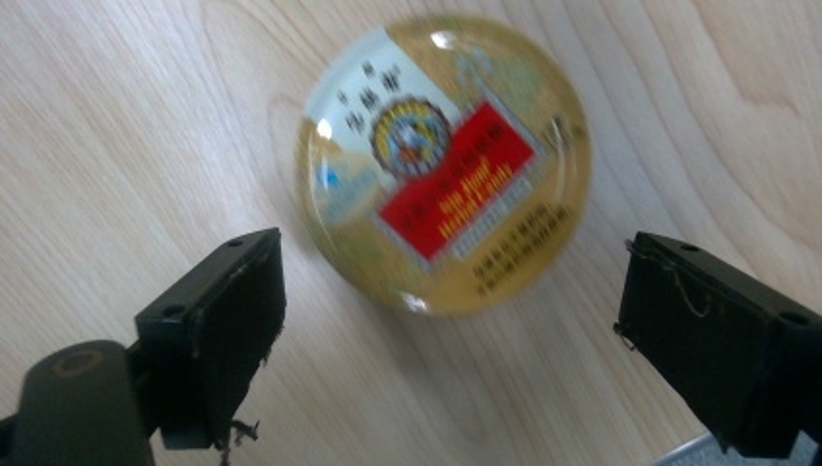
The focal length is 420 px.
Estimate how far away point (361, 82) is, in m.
0.09
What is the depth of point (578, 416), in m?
0.14
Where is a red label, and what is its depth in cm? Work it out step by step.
Position in the image: (441, 199)
Edge pixels: (402, 237), (510, 129)
Span in pixels = √((510 − 402)² + (237 − 129)²) = 153 px
Real span ≈ 3.6 cm
Depth = focal length × real span ÷ span in pixels = 420 × 3.6 ÷ 153 = 9.9 cm
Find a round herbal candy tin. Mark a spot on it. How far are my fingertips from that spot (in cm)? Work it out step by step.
Where the fingertips would meet: pixel (443, 257), depth ≈ 11.2 cm
Round herbal candy tin: pixel (442, 146), depth ≈ 9.7 cm
Forward = object depth − fingertip depth = 9.7 − 11.2 = -1.5 cm
Right of the fingertips ≈ -0.1 cm
Down from the fingertips ≈ -2.6 cm
Straight-line distance = √(forward² + right² + down²) = √((-1.5)² + (-0.1)² + (-2.6)²) = 3.0 cm
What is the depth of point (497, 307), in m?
0.13
